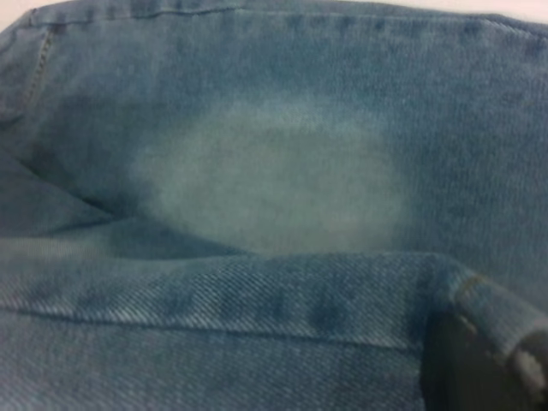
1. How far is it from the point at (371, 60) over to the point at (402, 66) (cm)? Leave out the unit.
1.4
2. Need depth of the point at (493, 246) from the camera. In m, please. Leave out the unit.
0.192
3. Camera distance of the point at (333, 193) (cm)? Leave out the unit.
21.1
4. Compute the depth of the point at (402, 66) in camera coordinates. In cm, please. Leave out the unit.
22.7
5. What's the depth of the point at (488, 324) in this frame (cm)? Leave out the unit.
11.4
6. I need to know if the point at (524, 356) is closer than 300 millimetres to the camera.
Yes.
